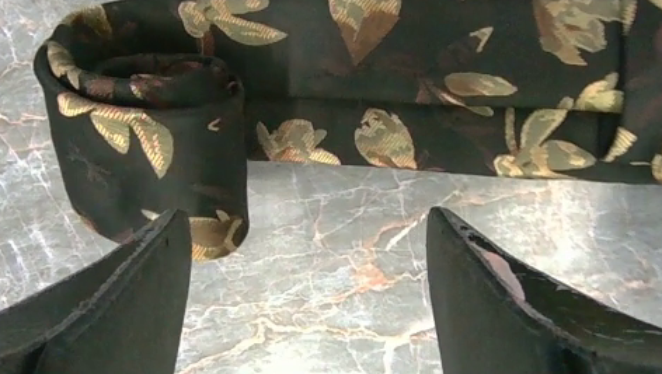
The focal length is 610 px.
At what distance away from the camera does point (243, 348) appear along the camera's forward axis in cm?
23.6

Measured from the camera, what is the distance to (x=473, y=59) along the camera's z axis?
0.563 ft

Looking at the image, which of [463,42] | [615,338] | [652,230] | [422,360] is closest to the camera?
[615,338]

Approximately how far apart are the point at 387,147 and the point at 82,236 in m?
0.123

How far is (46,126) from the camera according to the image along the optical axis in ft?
0.705

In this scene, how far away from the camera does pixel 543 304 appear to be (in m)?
0.090

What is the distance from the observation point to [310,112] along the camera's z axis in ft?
0.626

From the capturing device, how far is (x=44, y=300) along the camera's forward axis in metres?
0.091

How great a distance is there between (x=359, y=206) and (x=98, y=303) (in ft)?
0.417

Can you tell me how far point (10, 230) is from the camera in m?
0.233

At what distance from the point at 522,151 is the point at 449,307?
0.074 metres

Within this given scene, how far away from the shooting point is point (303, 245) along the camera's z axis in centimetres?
21.7

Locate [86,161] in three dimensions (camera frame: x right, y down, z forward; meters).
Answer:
(-0.067, -0.007, 0.163)

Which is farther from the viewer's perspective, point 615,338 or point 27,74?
point 27,74

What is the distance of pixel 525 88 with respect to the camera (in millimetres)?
172

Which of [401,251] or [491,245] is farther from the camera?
[401,251]

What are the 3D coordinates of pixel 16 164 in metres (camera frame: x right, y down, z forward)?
(-0.118, -0.008, 0.222)

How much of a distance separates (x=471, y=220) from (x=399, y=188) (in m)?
0.027

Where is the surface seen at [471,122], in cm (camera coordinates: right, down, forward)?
(4.2, -2.0, 18.4)

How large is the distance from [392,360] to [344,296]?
31mm

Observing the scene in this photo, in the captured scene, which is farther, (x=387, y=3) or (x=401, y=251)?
(x=401, y=251)

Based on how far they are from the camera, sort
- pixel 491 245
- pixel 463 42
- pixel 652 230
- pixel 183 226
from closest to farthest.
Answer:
pixel 491 245 → pixel 183 226 → pixel 463 42 → pixel 652 230

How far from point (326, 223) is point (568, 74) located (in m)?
0.092
